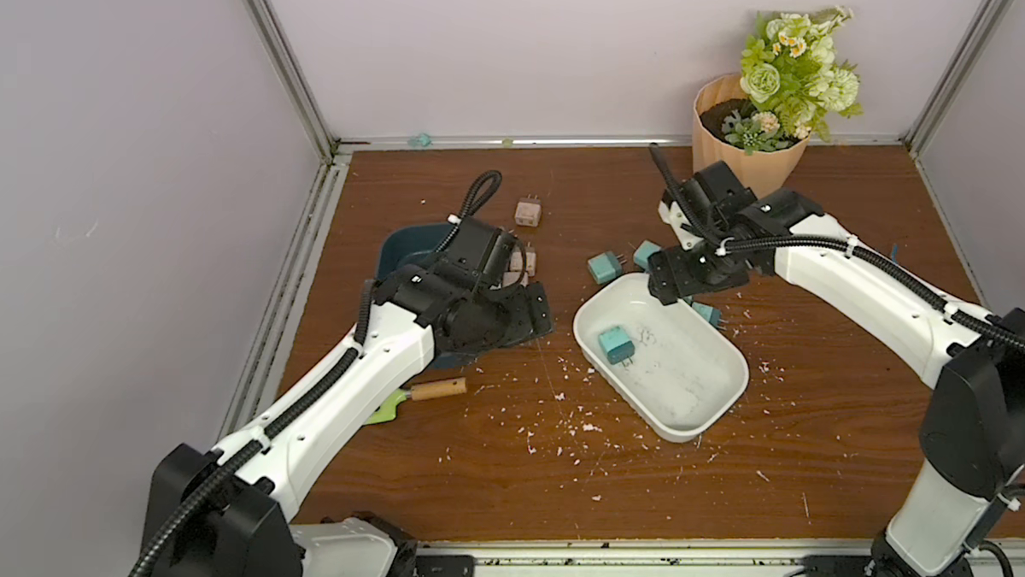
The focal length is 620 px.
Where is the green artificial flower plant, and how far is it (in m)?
(793, 83), 0.934 m
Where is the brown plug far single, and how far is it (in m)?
(527, 210), 1.100 m
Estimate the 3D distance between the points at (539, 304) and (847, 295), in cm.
35.7
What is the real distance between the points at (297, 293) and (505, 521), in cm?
53.1
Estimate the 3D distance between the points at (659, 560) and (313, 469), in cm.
51.3
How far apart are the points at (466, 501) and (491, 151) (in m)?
0.645
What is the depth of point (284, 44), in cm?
107.2
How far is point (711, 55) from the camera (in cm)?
109.4
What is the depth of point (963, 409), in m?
0.455
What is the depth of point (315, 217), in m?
1.166
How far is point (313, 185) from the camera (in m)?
1.244
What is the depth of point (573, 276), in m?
1.047
